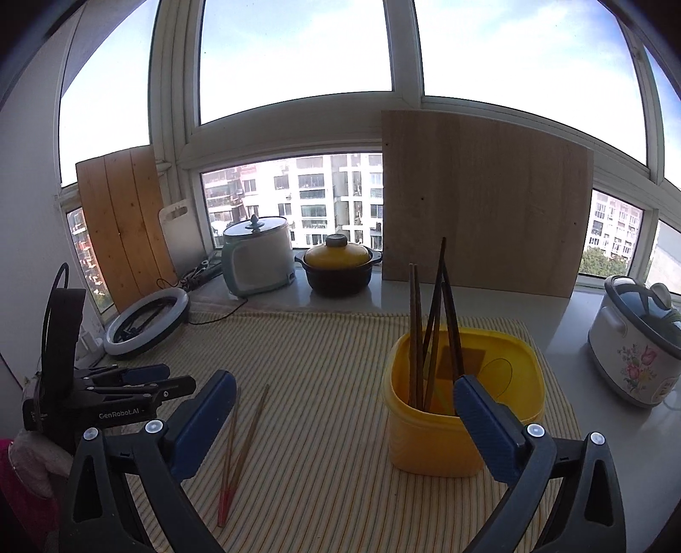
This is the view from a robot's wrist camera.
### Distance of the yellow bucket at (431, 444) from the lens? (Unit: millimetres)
around 184 millimetres

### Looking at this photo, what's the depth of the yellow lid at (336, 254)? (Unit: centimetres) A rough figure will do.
around 56 centimetres

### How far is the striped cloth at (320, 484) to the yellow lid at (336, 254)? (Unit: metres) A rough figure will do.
around 0.44 metres

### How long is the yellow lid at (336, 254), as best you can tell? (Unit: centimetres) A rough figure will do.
around 14 centimetres

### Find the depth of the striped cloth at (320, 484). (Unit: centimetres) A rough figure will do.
around 24 centimetres

